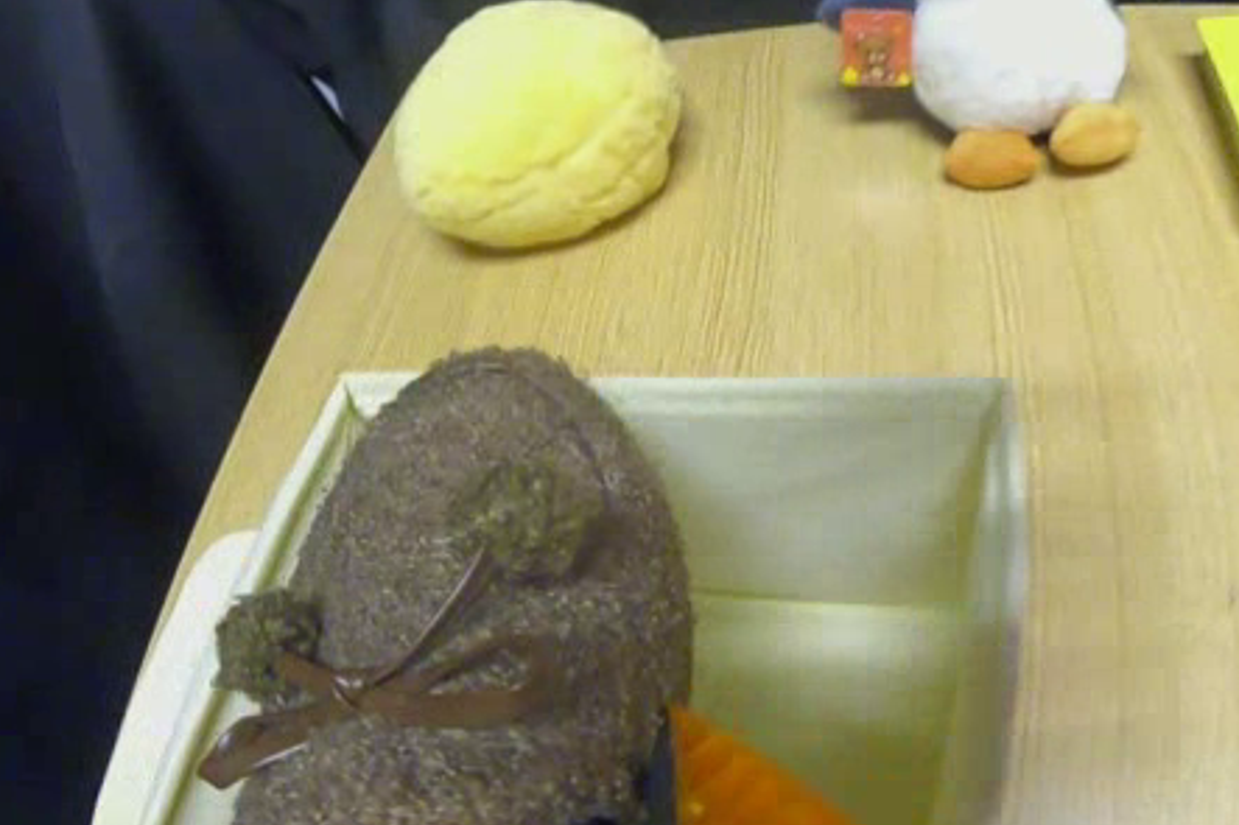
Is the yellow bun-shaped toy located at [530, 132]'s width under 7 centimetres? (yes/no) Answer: no
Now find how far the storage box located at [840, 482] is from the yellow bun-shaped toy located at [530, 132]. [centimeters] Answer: 28.4
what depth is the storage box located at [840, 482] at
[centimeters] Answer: 24.3
